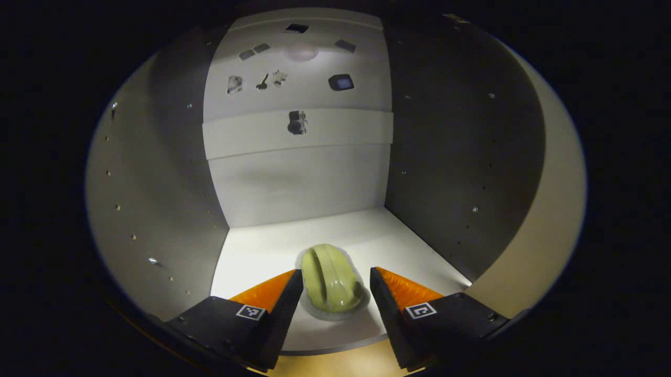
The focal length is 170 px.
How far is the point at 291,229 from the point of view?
1.045ft

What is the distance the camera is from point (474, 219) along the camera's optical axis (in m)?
0.155

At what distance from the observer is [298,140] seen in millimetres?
275

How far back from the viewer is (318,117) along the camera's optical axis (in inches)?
10.47

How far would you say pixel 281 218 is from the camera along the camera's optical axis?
1.097 feet

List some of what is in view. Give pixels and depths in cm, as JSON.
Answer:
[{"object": "pale back panel", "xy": [299, 183], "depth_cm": 31.2}, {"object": "white cabinet shelf", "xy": [252, 256], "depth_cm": 23.6}]

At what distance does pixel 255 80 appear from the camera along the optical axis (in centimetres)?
20.3

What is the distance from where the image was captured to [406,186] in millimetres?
308

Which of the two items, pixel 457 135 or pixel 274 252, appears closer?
pixel 457 135

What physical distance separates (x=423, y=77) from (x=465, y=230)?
0.906 feet

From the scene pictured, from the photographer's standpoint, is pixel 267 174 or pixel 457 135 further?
pixel 267 174

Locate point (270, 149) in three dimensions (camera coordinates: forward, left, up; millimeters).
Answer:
(267, 109, 81)

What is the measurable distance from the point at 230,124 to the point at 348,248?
0.313 meters

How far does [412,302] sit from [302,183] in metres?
0.281

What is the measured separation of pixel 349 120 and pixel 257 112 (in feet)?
0.543

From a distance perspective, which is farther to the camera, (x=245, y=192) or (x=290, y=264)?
(x=245, y=192)

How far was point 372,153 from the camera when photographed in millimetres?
328

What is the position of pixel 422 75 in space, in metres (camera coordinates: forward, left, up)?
(0.184, -0.148, 0.218)
